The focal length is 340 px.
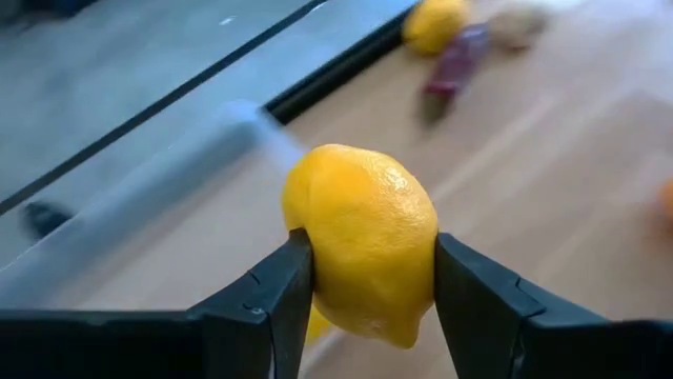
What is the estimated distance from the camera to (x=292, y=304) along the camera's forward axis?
0.082 meters

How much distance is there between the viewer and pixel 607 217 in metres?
0.254

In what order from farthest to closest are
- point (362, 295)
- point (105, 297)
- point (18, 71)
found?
point (18, 71) > point (105, 297) > point (362, 295)

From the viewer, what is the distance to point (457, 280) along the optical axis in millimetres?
82

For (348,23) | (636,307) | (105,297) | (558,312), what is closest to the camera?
(558,312)

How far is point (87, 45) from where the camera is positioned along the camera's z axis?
78.61 inches

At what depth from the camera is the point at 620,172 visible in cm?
26.9

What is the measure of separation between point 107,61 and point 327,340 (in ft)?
7.440

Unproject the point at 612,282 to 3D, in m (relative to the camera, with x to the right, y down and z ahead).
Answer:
(0.189, 0.062, 0.233)

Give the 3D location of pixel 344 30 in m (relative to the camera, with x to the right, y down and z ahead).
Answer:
(0.023, -0.798, 1.663)

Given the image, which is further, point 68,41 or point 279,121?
point 68,41

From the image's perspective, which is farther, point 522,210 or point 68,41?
point 68,41

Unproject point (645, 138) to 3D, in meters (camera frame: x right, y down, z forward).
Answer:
(0.253, -0.045, 0.279)

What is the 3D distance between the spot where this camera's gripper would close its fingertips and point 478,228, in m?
0.182

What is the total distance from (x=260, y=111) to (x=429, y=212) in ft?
0.839

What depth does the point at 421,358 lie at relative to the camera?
228 mm

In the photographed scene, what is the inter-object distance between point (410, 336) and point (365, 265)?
0.029m

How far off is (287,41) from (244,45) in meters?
0.225

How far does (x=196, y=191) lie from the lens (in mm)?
313

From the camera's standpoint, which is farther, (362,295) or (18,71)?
(18,71)

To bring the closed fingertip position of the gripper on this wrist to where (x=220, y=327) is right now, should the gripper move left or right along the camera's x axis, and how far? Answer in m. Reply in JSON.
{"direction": "left", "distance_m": 0.027}

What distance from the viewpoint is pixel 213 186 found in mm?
313

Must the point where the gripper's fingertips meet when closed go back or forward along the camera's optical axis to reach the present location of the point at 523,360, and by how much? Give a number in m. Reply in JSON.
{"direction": "back", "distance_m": 0.052}

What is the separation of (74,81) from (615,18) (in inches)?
92.98

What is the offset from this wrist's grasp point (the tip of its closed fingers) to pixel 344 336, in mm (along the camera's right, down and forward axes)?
(-7, 83, 131)

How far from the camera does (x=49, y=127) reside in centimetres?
171.6
